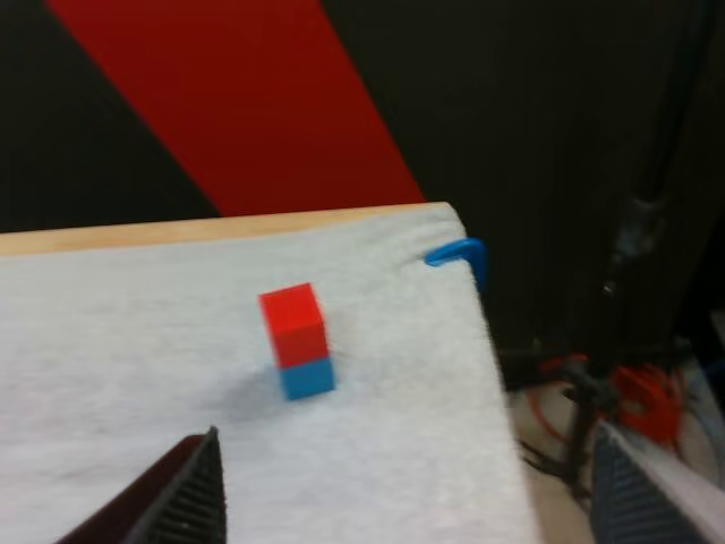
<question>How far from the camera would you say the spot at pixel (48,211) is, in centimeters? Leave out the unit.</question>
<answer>96.8</answer>
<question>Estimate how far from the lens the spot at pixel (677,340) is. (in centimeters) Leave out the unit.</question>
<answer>140.7</answer>
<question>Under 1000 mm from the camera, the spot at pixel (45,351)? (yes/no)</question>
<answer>yes</answer>
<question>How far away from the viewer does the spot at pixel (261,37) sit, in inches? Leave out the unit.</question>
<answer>32.1</answer>
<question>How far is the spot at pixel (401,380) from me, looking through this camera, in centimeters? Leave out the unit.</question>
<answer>52.4</answer>
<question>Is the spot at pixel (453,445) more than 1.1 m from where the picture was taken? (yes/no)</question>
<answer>no</answer>
